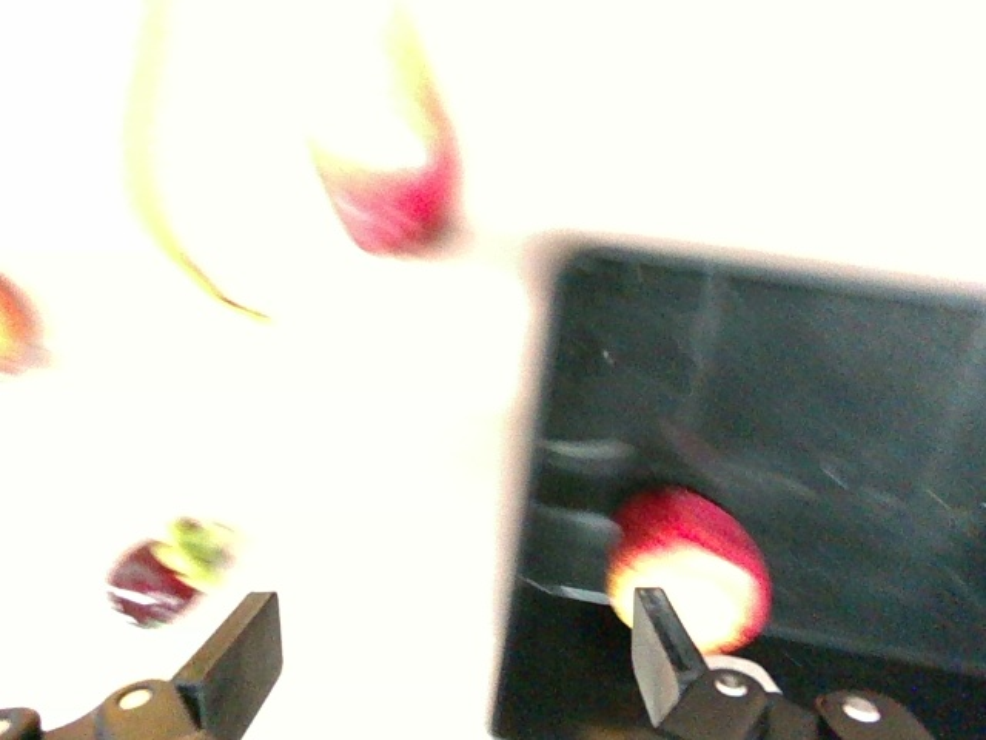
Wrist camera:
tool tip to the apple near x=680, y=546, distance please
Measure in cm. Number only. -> 15
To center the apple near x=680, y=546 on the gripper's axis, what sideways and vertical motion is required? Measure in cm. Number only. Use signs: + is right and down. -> 10, 3
